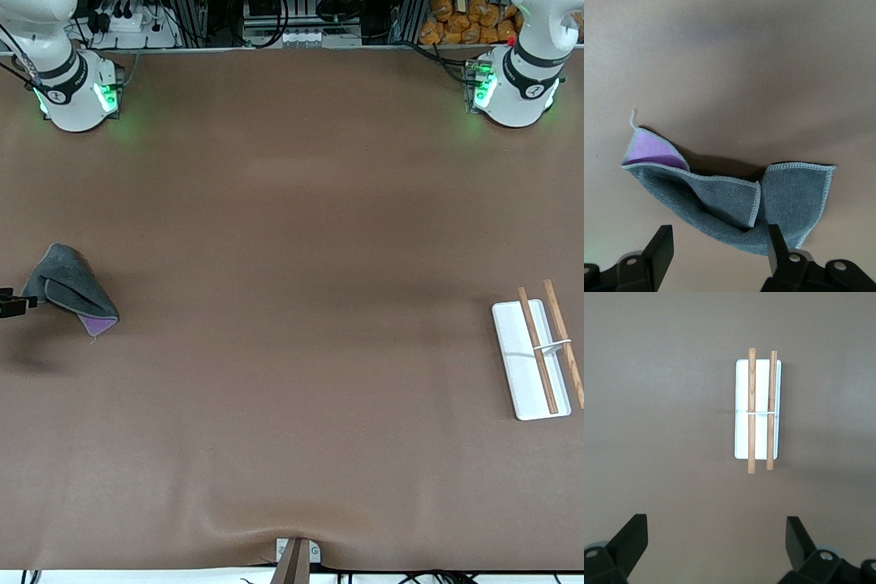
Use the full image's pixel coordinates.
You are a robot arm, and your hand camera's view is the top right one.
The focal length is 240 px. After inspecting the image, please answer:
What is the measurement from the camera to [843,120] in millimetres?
190

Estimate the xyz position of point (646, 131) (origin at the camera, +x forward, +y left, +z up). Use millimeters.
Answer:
(251, 88, 16)

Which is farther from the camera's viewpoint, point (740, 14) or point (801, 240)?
point (801, 240)

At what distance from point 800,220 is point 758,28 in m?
0.184

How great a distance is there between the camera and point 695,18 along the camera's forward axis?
17.6 centimetres

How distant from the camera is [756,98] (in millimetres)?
200

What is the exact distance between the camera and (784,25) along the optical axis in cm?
16.3

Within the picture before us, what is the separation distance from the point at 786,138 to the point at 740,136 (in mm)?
44

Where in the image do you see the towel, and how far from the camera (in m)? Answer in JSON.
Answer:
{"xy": [722, 201], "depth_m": 0.244}

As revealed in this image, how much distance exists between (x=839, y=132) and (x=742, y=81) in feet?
0.304

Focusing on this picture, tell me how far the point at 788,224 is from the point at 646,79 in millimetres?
199

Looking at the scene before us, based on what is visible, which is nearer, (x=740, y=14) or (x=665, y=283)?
(x=740, y=14)

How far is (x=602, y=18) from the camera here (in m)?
0.196

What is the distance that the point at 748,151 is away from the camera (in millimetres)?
234

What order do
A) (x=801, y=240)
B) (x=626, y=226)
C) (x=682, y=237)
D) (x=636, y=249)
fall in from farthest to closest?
(x=636, y=249) → (x=626, y=226) → (x=682, y=237) → (x=801, y=240)

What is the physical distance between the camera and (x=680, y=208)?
0.254 metres

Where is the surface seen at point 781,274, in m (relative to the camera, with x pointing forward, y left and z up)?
(0.096, -0.021, -0.053)

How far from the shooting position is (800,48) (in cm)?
16.8
